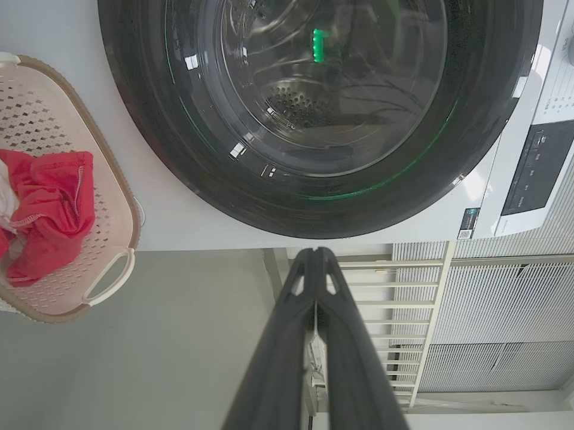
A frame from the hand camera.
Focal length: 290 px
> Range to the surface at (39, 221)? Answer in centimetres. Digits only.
30.7
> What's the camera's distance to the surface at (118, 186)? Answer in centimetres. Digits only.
46.7
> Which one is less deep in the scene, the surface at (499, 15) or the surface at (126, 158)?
surface at (499, 15)
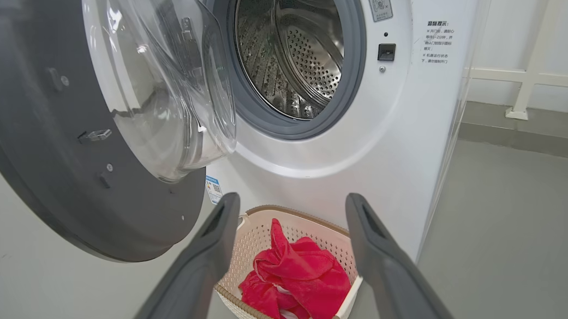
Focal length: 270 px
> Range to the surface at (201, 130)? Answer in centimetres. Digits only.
32.2
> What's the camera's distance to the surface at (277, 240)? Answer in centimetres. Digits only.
44.0
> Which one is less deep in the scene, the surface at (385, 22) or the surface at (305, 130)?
surface at (385, 22)
